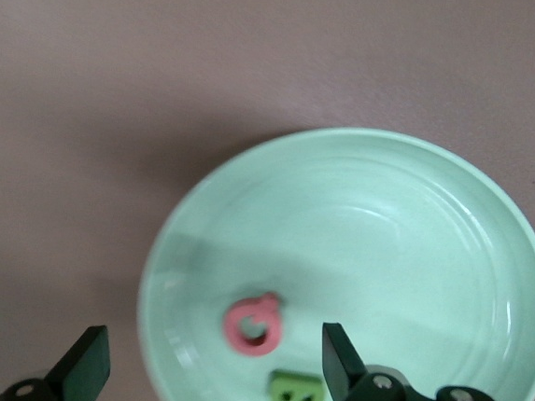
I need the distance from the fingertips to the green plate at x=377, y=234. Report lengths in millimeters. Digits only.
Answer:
97
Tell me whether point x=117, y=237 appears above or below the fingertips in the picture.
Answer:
above
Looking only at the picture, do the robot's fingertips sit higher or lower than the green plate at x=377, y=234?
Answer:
lower
